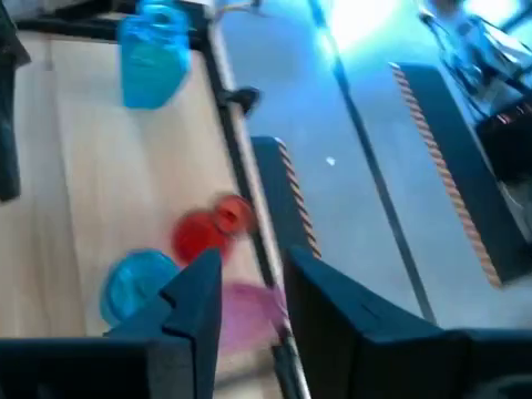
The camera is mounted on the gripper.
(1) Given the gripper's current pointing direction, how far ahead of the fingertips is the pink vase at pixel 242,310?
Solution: Counting only the direction the gripper points, the pink vase at pixel 242,310 is ahead of the jaw tips by 16.2 centimetres.
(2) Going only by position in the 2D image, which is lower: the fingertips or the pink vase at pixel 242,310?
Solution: The pink vase at pixel 242,310 is lower in the 2D image.
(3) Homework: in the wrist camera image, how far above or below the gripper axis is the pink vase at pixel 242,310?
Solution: In the tool frame, the up-or-down offset from the tool line to the pink vase at pixel 242,310 is 14.4 centimetres down.
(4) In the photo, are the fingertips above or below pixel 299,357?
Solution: The fingertips appear above pixel 299,357 in the photo.
